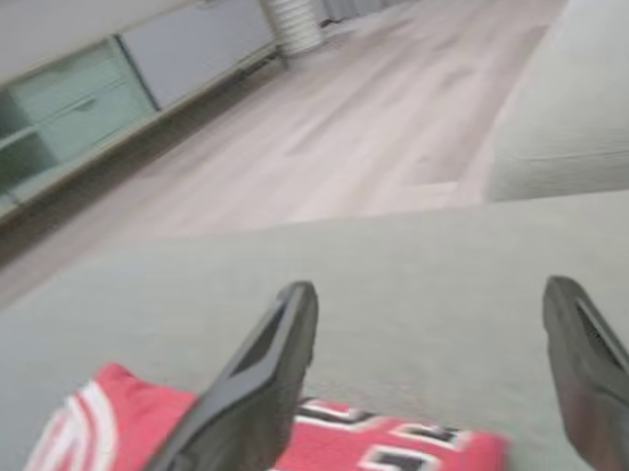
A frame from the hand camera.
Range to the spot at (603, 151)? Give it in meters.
Roughly 0.45 meters.
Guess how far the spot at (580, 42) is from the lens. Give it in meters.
Close to 0.61 meters.
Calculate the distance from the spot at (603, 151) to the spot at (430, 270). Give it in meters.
Straight line: 0.25 meters.
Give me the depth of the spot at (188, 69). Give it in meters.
Roughly 2.56 meters from the viewpoint.
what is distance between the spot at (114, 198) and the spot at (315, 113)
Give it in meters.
Straight line: 0.78 meters.
